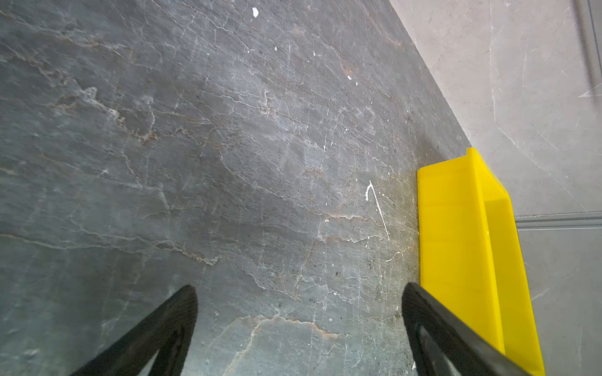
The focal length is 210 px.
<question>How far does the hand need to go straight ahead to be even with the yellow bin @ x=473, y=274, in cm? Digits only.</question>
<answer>10</answer>
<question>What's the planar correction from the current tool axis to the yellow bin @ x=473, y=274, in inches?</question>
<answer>right 7 / down 4</answer>
